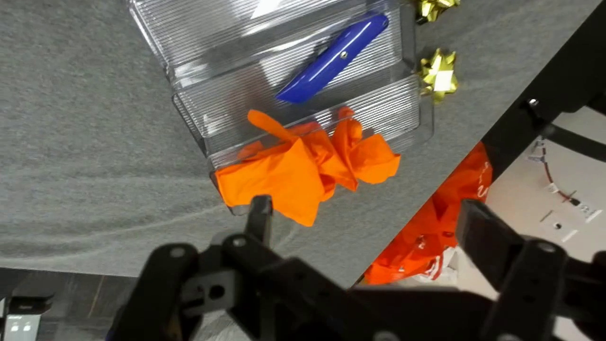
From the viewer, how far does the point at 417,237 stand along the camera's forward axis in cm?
142.5

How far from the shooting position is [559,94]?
1227mm

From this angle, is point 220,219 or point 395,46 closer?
point 395,46

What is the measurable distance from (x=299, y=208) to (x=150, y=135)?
0.207m

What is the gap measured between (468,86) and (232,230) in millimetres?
412

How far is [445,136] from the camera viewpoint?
53.6 centimetres

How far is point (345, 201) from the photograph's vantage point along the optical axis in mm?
579

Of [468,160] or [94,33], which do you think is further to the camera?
[468,160]

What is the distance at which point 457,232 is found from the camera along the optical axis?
0.163m

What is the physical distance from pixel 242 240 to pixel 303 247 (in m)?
0.528

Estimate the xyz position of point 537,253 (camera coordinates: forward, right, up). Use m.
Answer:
(0.111, 0.075, -0.026)

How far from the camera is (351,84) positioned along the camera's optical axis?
0.409 meters

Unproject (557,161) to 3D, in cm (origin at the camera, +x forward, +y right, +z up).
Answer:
(139.4, 101.9, 4.2)

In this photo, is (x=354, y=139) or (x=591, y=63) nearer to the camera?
(x=354, y=139)

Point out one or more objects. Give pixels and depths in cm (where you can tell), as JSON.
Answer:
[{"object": "clear rack", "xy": [203, 48]}, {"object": "gold bows", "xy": [437, 70], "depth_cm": 42.2}]

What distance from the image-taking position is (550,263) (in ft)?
0.339

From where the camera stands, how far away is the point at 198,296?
4.39 inches

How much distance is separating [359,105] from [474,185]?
4.024 ft
